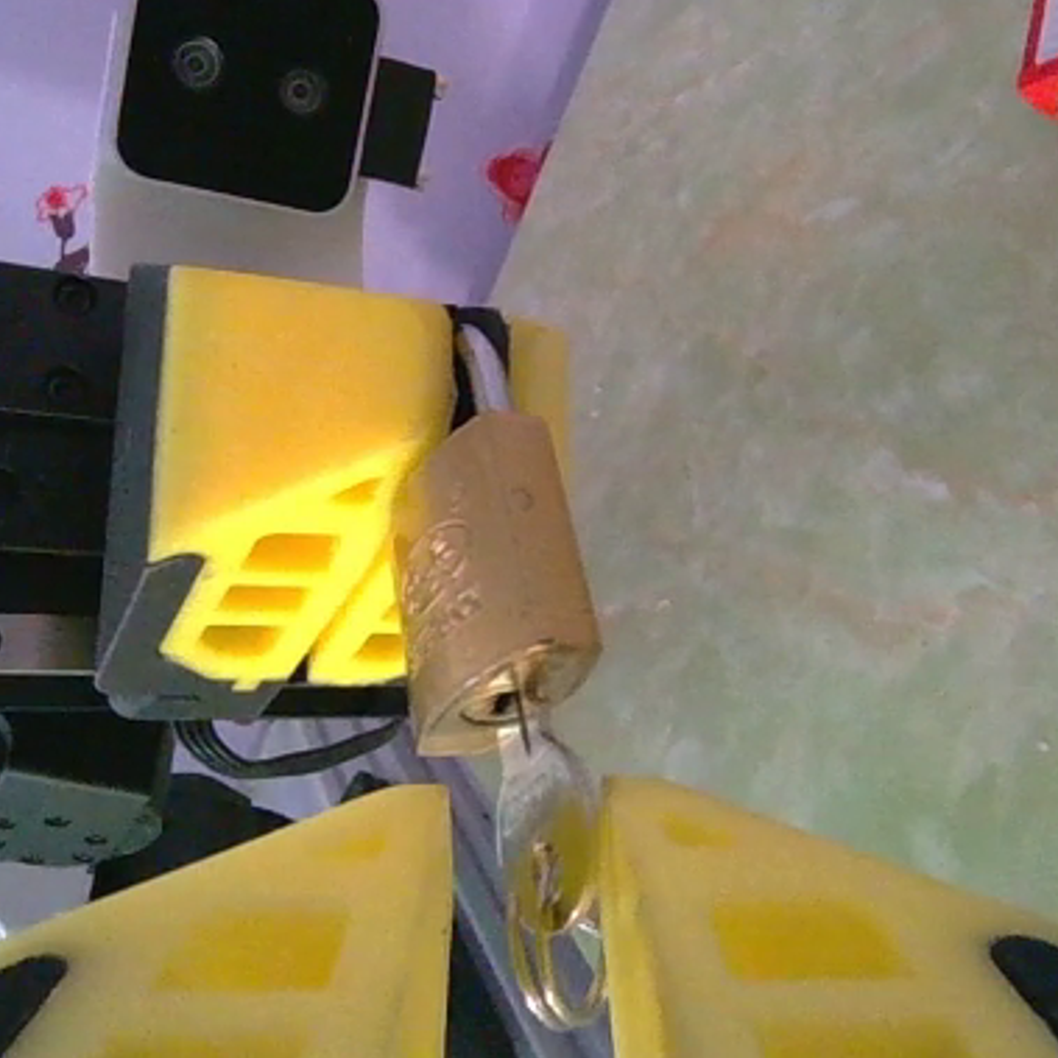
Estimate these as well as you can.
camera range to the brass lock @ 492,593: 9.4 centimetres.
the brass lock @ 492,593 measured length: 2.8 centimetres.
